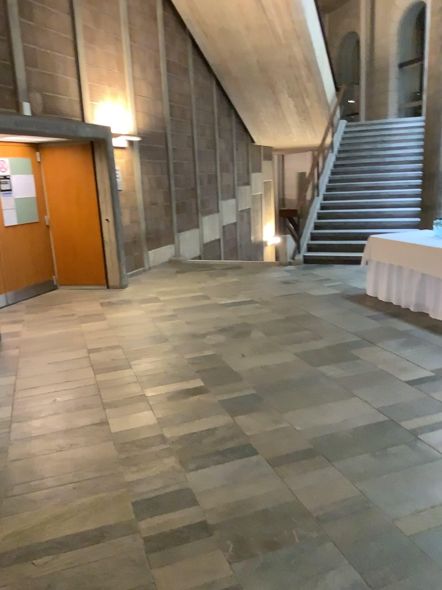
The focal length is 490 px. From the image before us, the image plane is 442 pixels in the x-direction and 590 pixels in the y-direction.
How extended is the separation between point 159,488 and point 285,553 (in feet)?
2.45

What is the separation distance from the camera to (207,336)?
4.84m

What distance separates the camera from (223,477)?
257 cm

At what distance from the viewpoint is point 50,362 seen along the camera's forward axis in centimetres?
432

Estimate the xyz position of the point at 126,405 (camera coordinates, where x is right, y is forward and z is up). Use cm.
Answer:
(-66, 343, -78)

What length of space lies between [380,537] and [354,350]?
2310 millimetres

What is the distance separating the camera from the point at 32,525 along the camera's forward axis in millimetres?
2281

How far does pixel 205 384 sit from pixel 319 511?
1589 millimetres

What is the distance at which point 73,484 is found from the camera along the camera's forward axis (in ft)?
8.43

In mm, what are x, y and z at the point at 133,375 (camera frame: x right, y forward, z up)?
(-710, 3945, -661)

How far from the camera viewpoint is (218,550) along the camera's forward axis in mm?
2068

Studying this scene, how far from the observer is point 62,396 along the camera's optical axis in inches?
142

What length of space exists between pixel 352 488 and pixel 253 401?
1104 millimetres

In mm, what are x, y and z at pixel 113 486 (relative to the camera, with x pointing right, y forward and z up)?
(-563, 2537, -996)

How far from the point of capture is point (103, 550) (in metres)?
2.10

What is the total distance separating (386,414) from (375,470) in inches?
25.1

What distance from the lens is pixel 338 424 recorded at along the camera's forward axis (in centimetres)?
304
